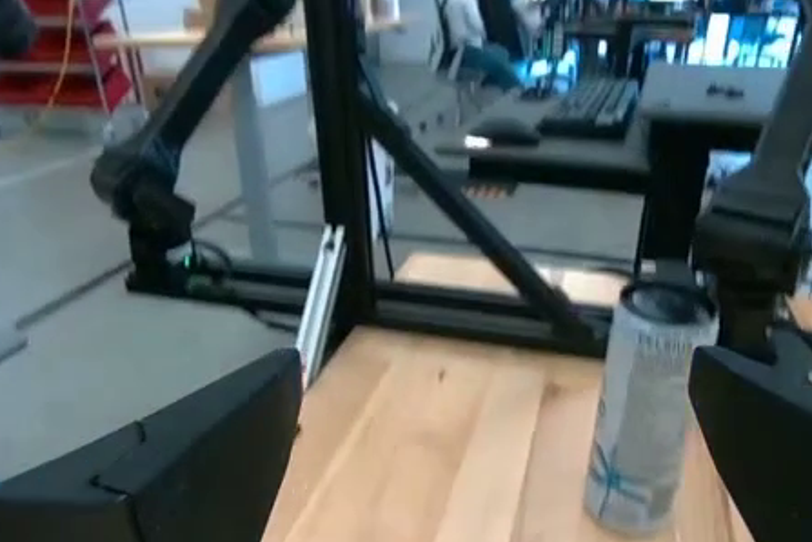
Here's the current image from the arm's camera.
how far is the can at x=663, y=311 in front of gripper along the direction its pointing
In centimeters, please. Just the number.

20.0

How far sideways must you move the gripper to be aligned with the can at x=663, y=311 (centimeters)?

10.7 right

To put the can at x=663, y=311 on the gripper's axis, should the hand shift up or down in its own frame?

down

